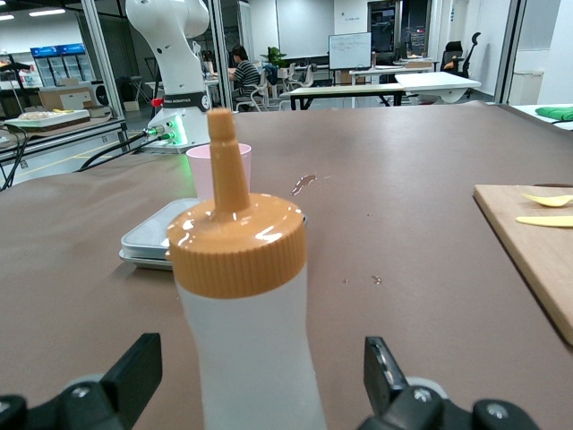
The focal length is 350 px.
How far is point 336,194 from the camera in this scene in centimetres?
58.5

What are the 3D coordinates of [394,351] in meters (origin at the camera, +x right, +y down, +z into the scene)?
(0.083, 0.106, 0.271)

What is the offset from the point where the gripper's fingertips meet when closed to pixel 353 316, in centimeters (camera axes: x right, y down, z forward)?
(6.9, 3.0, 14.7)

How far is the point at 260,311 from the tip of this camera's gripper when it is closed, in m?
0.06

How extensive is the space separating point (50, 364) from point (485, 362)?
343mm

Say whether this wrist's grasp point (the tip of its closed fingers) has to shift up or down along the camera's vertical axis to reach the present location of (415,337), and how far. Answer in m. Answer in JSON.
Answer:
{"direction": "down", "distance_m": 0.039}

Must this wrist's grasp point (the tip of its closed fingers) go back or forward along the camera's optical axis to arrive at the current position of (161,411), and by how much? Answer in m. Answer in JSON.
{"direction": "forward", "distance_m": 0.072}

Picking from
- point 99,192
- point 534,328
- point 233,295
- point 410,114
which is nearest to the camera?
point 233,295

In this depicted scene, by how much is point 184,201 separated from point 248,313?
0.41 m

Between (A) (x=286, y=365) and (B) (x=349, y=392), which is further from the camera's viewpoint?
(B) (x=349, y=392)

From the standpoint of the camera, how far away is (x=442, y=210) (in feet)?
1.65

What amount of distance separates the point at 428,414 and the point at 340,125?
114.0cm

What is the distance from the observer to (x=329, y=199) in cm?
57.0

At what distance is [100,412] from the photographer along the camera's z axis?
0.311ft

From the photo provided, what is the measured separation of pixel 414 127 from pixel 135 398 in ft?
3.59

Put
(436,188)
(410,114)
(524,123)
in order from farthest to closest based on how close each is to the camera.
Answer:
(410,114) → (524,123) → (436,188)

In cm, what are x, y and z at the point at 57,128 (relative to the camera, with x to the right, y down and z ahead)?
(-106.5, -40.6, 158.3)

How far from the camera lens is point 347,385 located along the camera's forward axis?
245 mm

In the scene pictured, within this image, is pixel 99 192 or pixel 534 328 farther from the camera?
pixel 99 192

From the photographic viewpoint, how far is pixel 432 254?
397mm

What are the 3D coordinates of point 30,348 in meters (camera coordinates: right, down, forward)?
(-0.225, 0.115, 0.300)

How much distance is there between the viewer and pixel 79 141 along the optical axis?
5.094ft

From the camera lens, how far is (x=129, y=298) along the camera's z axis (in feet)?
1.17

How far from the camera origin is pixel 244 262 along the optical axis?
0.11 meters

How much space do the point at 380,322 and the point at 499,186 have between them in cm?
35.8

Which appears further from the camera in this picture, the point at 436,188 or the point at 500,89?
the point at 500,89

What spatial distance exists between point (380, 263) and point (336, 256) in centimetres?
5.1
